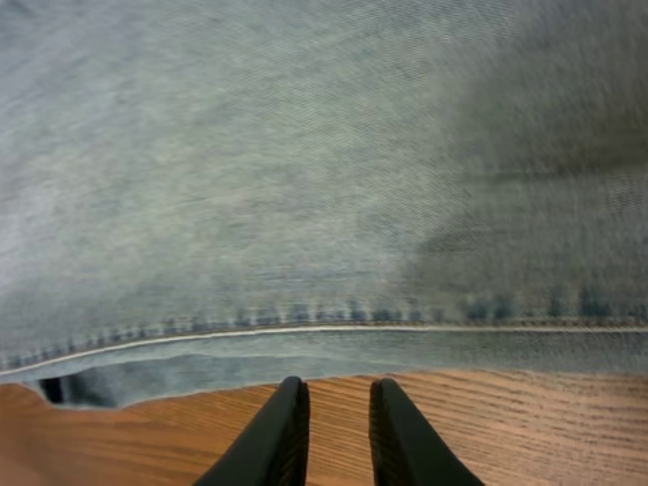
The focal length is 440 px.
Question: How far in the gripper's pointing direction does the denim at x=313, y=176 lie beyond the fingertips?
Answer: 0.088 m

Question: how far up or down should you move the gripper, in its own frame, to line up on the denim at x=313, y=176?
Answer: up: 0.025 m

